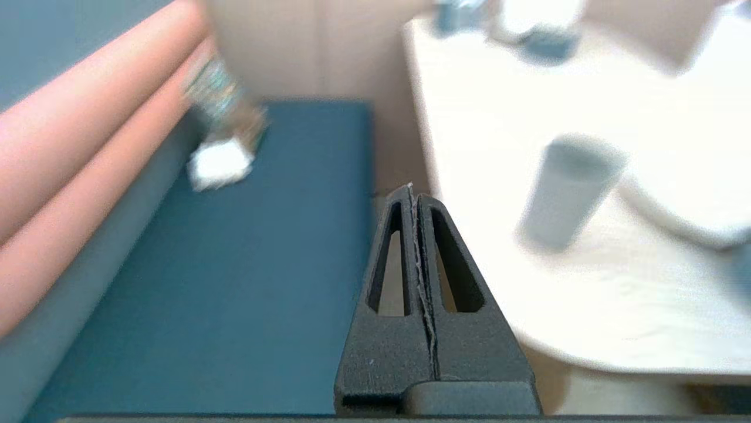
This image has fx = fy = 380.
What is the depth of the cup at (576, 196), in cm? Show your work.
True size: about 6.8 cm
Edges: (536, 181), (598, 205)
Size in pixels = sqrt((598 - 536)^2 + (205 - 181)^2) = 66 px
Distance = focal length * true size / size in pixels = 380 * 6.8 / 66 = 39.2 cm
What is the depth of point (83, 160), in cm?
67.9
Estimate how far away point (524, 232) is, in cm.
48.4
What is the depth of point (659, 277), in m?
0.445
